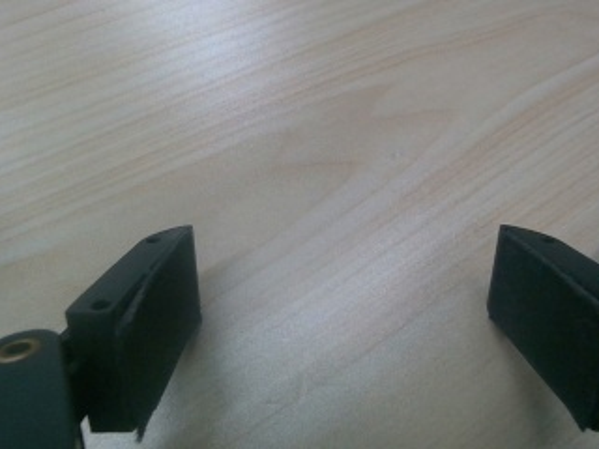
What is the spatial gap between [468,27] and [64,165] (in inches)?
6.17

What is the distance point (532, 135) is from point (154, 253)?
0.404 ft

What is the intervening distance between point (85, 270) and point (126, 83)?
0.072 metres

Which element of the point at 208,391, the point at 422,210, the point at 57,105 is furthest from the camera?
the point at 57,105

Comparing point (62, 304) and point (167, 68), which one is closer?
point (62, 304)

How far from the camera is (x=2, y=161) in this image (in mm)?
128

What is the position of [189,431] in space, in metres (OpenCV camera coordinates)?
(-0.025, 0.046, 0.091)

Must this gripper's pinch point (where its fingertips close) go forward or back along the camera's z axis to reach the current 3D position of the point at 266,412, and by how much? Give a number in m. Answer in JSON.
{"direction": "back", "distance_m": 0.021}

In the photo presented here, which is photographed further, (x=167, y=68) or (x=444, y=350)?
(x=167, y=68)

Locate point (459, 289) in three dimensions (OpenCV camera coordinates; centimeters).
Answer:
(4.2, 1.7, 10.6)

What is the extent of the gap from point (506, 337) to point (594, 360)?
0.128ft

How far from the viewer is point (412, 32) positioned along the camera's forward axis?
0.158 meters

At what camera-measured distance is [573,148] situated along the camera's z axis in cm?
12.9

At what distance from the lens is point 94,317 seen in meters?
0.061

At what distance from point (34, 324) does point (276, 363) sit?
6.2 centimetres

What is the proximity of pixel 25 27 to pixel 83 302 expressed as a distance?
15.3 centimetres

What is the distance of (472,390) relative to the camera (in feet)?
0.310

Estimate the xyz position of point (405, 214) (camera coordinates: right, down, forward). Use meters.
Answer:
(0.031, -0.003, 0.118)

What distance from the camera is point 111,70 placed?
0.149m

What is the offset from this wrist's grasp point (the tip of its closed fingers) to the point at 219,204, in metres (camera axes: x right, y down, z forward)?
(-0.035, -0.013, 0.007)

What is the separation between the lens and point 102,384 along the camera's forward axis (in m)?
0.063

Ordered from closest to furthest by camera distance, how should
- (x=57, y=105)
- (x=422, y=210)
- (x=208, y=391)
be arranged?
(x=208, y=391)
(x=422, y=210)
(x=57, y=105)

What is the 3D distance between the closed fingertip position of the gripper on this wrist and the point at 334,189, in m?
0.020

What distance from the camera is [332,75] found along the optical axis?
0.146 metres

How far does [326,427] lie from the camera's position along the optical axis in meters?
0.091

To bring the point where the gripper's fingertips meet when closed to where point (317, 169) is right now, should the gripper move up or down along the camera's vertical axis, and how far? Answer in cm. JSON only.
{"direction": "up", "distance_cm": 2.5}
